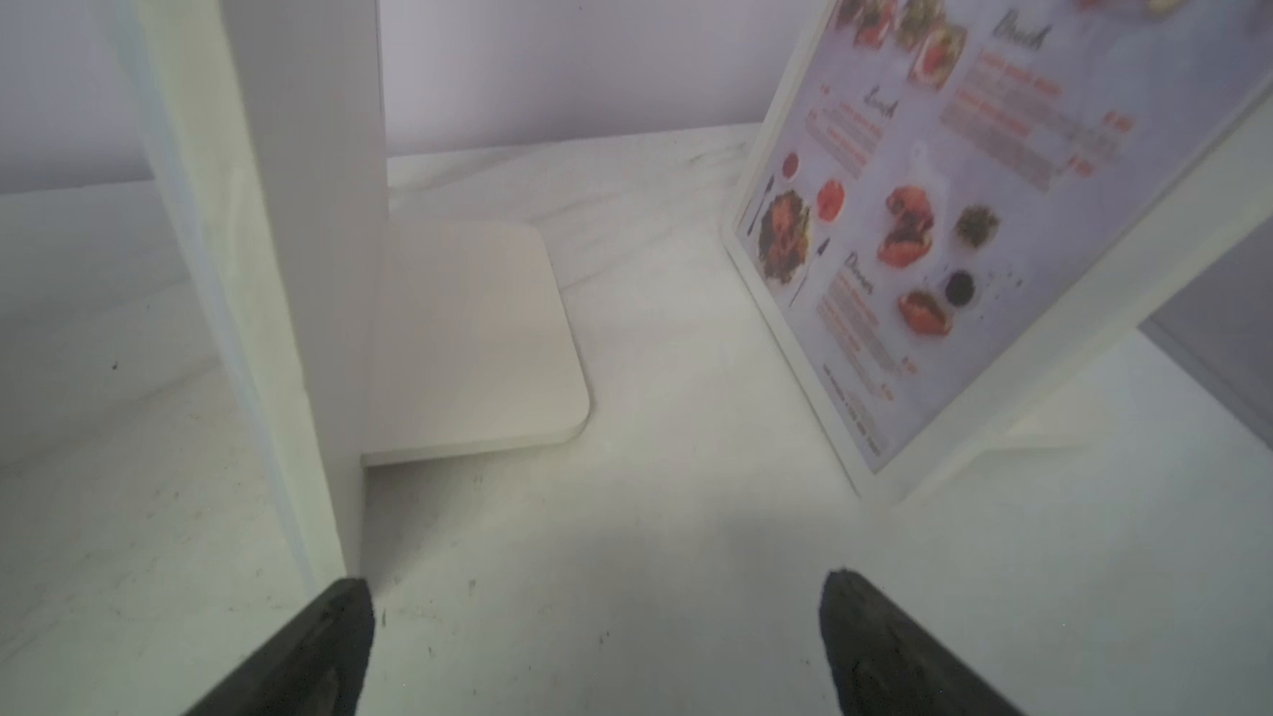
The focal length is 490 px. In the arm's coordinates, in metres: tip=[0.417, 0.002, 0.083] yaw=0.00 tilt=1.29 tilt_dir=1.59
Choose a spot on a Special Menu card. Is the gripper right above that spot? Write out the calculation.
Special Menu card: at (953, 188)
Spot straight below the gripper: (608, 703)
Gap right in the picture: about 0.113 m
Gap up in the picture: about 0.104 m
Picture right, in the arm's axes = (cos(yaw), sin(yaw)) = (cos(0.00), sin(0.00)) = (1.000, 0.000)
Picture up, in the arm's axes = (-sin(yaw), cos(yaw)) = (0.000, 1.000)
Move = gap right * picture right + gap up * picture up = 0.113 * (1.000, 0.000) + 0.104 * (0.000, 1.000) = (0.113, 0.104) m
New position = tip + move = (0.417, 0.002) + (0.113, 0.104) = (0.530, 0.106) m
Distance to move = sqrt(0.113^2 + 0.104^2) = 0.154 m
Lined up (within 0.02 m)? 0.154 >= 0.02, so no
